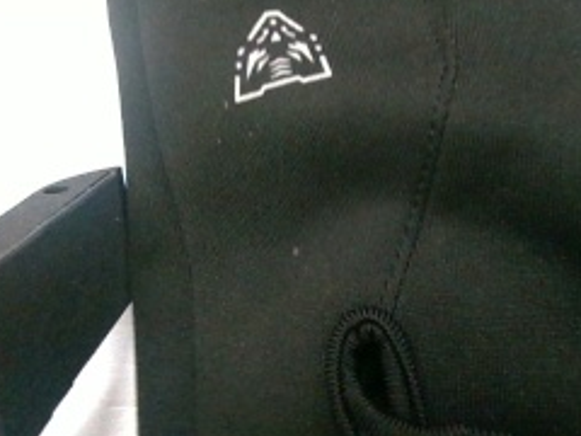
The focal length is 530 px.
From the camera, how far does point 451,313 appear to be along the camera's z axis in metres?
0.068

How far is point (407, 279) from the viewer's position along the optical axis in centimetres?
7.1

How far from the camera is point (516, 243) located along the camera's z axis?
70 mm

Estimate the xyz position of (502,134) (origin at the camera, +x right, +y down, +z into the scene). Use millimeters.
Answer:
(30, -12, 71)

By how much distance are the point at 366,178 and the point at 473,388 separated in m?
0.033

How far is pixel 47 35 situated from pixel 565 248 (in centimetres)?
10.3

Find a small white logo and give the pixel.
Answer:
[282,59]

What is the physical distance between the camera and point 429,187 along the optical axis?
7.4 cm

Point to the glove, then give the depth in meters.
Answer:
(432, 211), 0.074 meters

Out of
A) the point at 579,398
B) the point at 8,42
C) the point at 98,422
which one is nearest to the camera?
the point at 579,398

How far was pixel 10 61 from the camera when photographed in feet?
0.385

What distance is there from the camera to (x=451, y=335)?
0.067m

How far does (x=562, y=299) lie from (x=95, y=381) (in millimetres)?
73

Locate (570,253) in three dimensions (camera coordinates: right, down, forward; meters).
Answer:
(0.038, 0.005, 0.068)

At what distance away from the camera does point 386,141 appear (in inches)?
3.02

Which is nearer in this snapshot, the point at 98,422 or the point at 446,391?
the point at 446,391

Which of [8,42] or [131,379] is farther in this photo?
[8,42]

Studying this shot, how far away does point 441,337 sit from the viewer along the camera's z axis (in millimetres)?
67
